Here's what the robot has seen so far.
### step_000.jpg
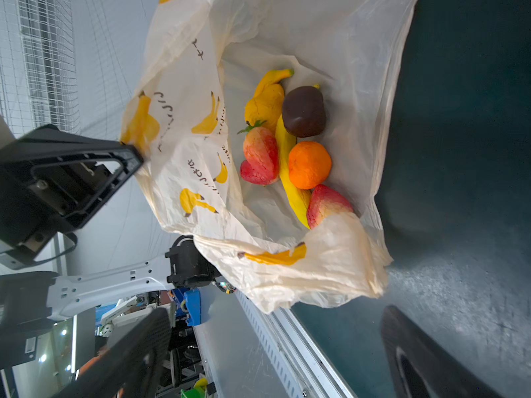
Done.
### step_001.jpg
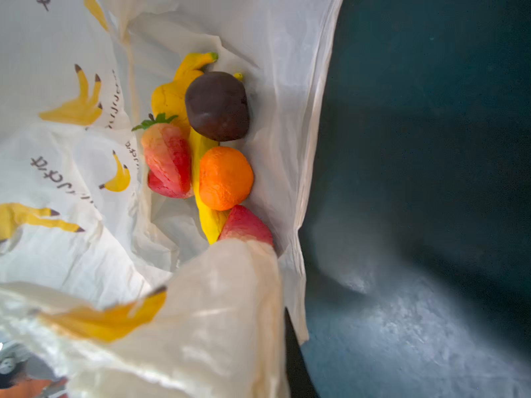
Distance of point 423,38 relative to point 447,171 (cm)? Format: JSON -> {"value_cm": 6.7}
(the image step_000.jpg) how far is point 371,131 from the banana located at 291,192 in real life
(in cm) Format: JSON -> {"value_cm": 12.0}
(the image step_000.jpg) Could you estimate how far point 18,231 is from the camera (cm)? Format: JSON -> {"value_cm": 16.8}
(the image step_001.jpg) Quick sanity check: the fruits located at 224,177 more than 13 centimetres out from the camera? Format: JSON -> {"value": true}
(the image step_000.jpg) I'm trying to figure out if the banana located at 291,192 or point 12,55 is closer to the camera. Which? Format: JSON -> {"value": "banana located at 291,192"}
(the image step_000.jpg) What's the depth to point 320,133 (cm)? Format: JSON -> {"value_cm": 28.7}
